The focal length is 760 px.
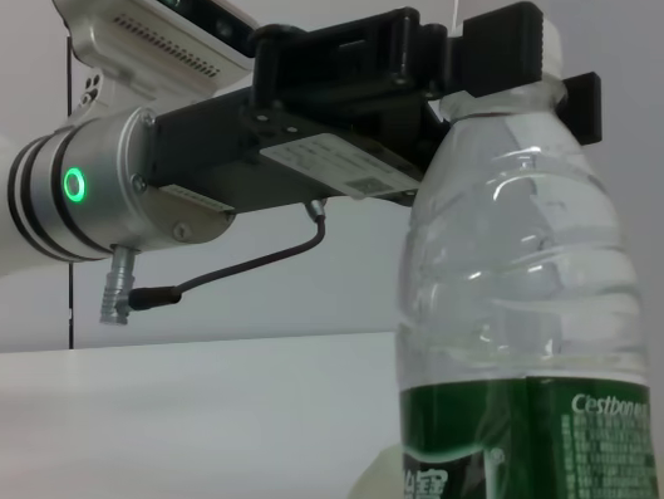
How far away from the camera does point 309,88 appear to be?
159 millimetres

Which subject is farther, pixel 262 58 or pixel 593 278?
pixel 262 58

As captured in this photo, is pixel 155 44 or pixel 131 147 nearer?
pixel 131 147

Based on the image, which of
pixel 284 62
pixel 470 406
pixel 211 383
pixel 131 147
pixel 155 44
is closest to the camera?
pixel 470 406

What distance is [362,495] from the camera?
391 mm

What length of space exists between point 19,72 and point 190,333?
0.998 feet

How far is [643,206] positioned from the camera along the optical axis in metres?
0.593

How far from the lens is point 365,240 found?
0.860 m

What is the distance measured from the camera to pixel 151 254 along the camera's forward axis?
78.2cm

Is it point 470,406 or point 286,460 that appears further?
point 286,460

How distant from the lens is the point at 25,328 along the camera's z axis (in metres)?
0.753

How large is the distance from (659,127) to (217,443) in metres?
0.405

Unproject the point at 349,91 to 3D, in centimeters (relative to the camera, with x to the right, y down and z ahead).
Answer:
(0.4, -3.2, 15.3)

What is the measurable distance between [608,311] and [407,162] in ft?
0.205

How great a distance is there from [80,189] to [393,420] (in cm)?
42.8

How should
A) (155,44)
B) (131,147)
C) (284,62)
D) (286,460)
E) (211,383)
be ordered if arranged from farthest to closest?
(211,383), (286,460), (155,44), (131,147), (284,62)

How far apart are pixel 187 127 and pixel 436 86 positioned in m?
0.090

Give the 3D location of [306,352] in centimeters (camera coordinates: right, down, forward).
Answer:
(-2.6, 10.5, 77.1)

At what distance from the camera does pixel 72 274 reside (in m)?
0.759

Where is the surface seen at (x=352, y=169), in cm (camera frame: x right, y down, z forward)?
(0.5, -2.0, 18.8)

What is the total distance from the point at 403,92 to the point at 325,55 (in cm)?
1.8

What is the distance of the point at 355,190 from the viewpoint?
0.202 metres

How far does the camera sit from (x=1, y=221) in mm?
284
